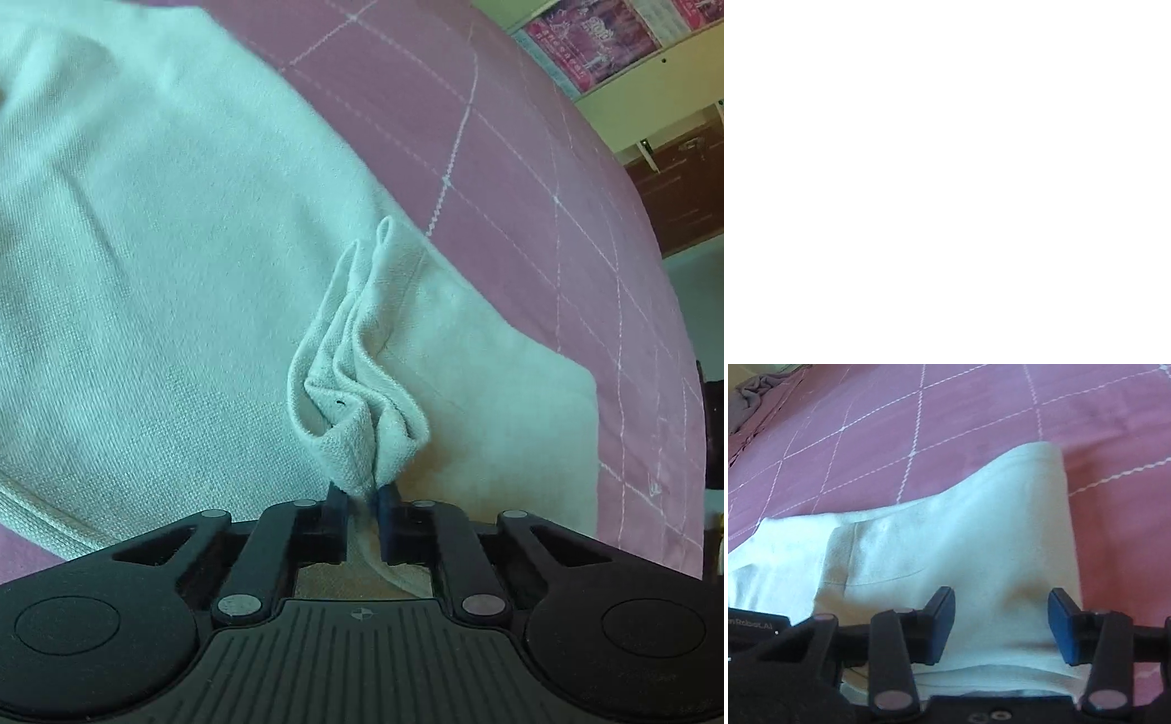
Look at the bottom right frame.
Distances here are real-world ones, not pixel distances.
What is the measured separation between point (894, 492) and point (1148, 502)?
0.261 metres

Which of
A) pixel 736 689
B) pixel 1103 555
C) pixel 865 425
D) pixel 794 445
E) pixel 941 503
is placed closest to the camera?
pixel 736 689

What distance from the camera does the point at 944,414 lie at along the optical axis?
0.446 metres

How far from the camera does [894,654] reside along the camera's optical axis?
0.255 ft

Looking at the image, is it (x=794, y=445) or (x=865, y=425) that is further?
(x=794, y=445)

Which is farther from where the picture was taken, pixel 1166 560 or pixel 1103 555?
pixel 1103 555

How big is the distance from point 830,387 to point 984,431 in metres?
0.667

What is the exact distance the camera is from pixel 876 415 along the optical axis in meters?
0.538

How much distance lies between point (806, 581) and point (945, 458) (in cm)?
19.5

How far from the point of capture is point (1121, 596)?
0.194 meters

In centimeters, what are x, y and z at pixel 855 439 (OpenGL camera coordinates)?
(-14.7, 15.5, -52.8)

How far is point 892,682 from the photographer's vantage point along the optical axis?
67mm

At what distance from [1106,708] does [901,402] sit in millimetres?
540

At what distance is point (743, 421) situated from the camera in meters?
1.111

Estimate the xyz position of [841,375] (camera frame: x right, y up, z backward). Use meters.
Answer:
(-0.322, 0.465, -0.928)

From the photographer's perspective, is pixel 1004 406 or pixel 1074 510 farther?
pixel 1004 406

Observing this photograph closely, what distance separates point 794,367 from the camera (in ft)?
5.066

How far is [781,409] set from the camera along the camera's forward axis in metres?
1.061

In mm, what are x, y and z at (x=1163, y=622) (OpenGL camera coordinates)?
(114, -45, -171)

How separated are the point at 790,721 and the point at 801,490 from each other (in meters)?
0.525

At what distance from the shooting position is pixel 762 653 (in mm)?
78

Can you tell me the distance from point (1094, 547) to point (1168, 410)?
0.162 m

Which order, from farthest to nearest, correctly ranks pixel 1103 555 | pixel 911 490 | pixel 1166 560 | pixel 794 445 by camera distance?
pixel 794 445 > pixel 911 490 > pixel 1103 555 > pixel 1166 560
